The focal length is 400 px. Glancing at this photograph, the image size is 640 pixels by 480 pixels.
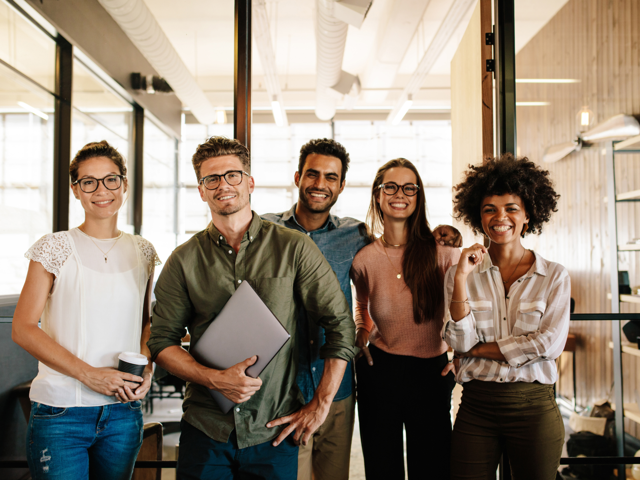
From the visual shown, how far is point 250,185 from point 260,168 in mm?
6866

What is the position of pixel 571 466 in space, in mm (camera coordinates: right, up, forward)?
(1540, -1390, 2465)

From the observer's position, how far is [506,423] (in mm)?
1464

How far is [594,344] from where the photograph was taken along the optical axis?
2823 mm

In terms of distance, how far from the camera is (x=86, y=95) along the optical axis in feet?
9.72

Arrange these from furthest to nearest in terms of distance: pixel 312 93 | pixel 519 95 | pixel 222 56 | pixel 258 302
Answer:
1. pixel 312 93
2. pixel 519 95
3. pixel 222 56
4. pixel 258 302

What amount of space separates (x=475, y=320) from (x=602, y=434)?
193 centimetres

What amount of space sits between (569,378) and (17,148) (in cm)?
424

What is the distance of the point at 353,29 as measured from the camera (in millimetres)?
5409

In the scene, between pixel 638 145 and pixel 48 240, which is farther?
pixel 638 145

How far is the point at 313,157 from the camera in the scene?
1.85 m

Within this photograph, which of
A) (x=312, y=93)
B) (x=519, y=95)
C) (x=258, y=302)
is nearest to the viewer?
(x=258, y=302)

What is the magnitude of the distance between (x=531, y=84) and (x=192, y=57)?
89.3 inches

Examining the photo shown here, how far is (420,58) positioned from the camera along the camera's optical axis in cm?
633

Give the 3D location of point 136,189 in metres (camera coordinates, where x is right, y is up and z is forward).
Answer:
(-1.19, 0.33, 2.61)

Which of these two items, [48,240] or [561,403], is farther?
[561,403]

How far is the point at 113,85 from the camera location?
2.81m

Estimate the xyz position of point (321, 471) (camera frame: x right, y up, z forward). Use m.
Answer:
(0.01, -0.98, 1.71)

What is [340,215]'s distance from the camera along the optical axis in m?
8.23

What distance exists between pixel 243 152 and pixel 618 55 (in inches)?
97.8

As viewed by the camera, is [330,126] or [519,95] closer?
[519,95]

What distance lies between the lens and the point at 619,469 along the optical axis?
2364 mm

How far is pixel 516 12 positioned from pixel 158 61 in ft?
7.02
